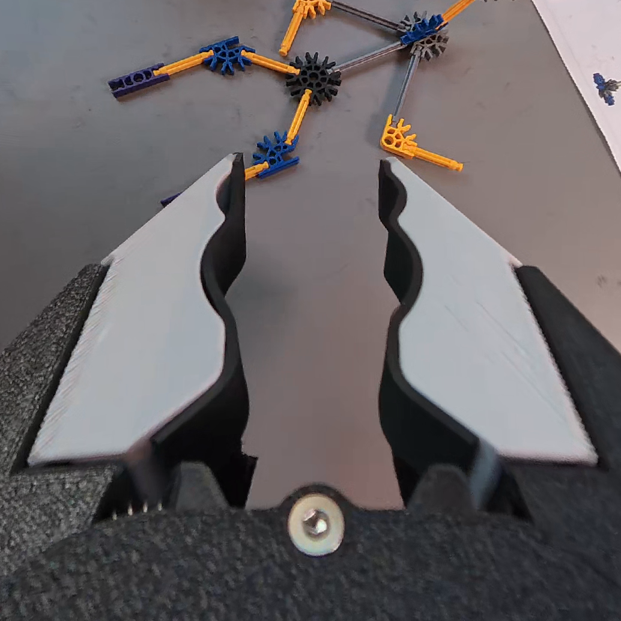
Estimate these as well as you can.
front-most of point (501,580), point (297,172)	point (501,580)
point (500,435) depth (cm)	6.9
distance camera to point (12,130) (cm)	17.4
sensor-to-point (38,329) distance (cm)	8.3
